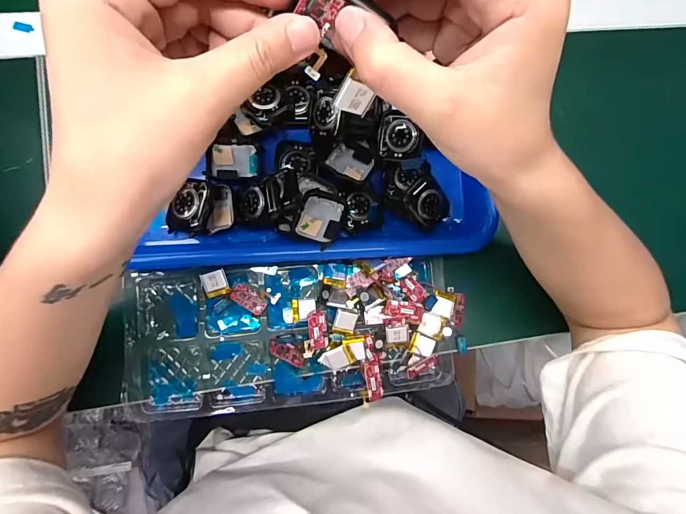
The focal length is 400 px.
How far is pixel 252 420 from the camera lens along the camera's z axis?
19.62 inches

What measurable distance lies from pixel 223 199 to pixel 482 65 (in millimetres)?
229

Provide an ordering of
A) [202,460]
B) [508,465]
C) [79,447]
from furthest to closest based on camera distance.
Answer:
[79,447] → [202,460] → [508,465]

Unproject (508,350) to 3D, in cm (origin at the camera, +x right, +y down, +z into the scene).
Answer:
(32.5, 18.3, 79.1)

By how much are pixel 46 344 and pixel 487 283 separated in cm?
32.4

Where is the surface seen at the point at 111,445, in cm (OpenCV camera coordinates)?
(-46.6, 37.9, 80.7)

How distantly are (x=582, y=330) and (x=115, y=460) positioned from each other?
882mm

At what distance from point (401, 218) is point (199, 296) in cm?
18.0

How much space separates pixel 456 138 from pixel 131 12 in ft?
0.417

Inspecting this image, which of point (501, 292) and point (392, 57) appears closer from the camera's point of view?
point (392, 57)

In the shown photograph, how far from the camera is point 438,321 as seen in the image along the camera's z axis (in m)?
0.336

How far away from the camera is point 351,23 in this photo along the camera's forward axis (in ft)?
0.498

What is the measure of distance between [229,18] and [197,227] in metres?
0.175

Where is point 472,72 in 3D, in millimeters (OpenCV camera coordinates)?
(49, -70, 151)

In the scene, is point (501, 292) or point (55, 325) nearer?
point (55, 325)

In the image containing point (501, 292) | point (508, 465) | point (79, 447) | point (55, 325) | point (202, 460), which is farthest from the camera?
point (79, 447)

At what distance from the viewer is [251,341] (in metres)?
0.334

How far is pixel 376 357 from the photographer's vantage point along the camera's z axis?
1.093 feet

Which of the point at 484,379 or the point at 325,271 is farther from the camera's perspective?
the point at 484,379

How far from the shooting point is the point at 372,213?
0.336m

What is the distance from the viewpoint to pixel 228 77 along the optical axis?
0.145 meters

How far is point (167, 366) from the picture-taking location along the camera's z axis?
32.8cm

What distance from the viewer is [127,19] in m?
0.135
